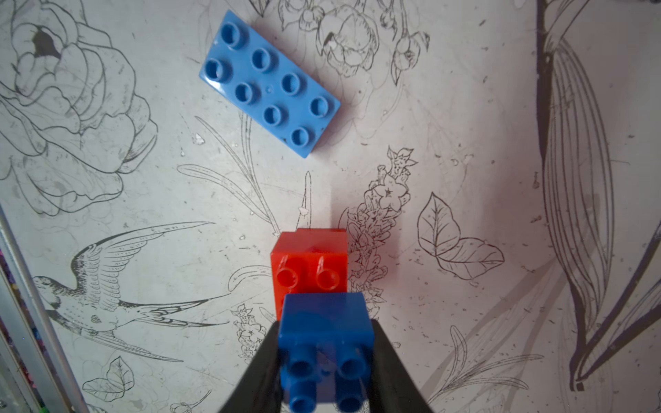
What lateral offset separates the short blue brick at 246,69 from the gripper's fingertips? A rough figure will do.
Left: 4 cm

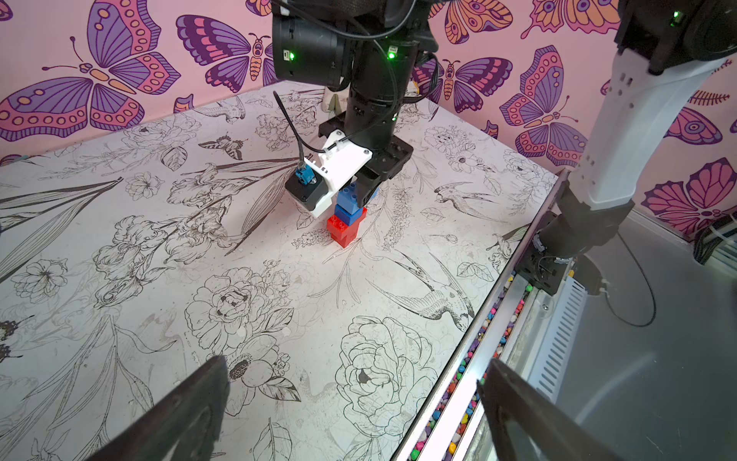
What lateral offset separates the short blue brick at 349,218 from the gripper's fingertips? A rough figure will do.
Left: 1 cm

